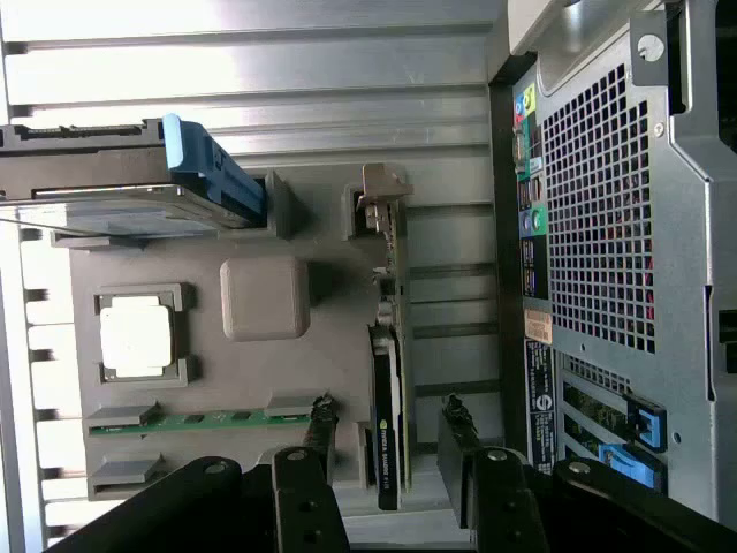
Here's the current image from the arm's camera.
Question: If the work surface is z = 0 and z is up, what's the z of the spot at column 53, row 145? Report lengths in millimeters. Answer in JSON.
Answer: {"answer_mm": 157}

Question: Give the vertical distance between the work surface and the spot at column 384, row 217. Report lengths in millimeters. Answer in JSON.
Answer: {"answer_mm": 86}

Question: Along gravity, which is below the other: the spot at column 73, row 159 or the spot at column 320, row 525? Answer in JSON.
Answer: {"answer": "spot at column 73, row 159"}

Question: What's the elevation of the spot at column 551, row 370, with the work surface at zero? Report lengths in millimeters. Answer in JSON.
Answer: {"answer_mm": 16}

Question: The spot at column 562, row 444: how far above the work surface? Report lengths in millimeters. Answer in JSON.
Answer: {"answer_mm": 24}

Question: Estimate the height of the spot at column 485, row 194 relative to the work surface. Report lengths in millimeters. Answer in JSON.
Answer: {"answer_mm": 0}

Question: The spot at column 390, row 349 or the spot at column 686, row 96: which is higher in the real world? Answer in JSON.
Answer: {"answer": "spot at column 686, row 96"}

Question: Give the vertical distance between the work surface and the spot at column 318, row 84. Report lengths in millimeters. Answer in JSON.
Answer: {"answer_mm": 0}

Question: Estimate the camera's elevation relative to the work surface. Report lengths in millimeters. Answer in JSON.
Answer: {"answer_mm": 300}

